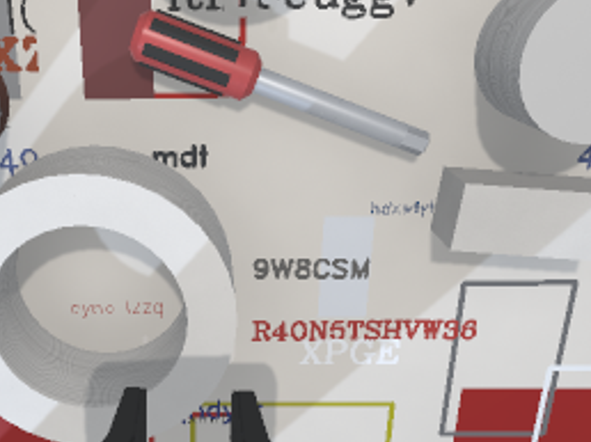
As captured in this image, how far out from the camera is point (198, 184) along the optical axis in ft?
1.019

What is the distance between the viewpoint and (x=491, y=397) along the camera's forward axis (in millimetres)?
357

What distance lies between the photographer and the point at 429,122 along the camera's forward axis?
0.315 m

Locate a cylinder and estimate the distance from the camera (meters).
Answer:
(582, 53), 0.268 meters

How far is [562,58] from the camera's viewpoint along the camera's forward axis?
268mm

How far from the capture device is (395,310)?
0.338 metres

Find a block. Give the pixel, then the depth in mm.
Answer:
(525, 214), 301 mm

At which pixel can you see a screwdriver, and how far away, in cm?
[243,74], 28.1 cm

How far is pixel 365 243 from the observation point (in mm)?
327

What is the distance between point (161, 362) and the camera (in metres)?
0.299

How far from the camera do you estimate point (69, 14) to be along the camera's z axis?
0.285 m
